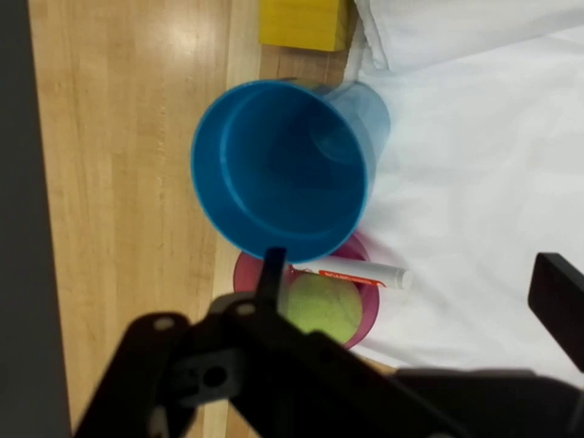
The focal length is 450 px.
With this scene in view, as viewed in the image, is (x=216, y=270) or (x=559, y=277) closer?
(x=559, y=277)

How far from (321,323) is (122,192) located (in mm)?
219

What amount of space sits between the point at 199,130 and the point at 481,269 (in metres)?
0.254

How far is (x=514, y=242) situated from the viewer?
1.107ft

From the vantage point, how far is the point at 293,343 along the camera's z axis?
0.093 m

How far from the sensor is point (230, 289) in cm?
42.6

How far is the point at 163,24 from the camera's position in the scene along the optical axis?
35.3 cm

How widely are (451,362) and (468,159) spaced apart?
18.6 cm

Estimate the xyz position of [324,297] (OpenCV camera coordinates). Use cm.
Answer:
(2.6, 6.1, 34.8)

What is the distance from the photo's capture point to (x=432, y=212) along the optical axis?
1.135 feet

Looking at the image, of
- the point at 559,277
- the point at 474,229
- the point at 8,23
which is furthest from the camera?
the point at 8,23

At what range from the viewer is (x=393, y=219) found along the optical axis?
357 millimetres

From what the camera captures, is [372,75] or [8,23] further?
[8,23]

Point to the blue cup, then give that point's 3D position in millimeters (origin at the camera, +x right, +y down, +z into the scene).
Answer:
(278,173), at (-8, -30, 297)

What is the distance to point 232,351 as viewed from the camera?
0.110m

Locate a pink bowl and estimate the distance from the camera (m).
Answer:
(370, 308), 0.369 m

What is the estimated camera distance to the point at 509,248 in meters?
0.341

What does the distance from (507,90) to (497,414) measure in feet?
0.910

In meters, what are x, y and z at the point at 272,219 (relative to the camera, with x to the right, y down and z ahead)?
(-0.011, 0.001, 0.261)
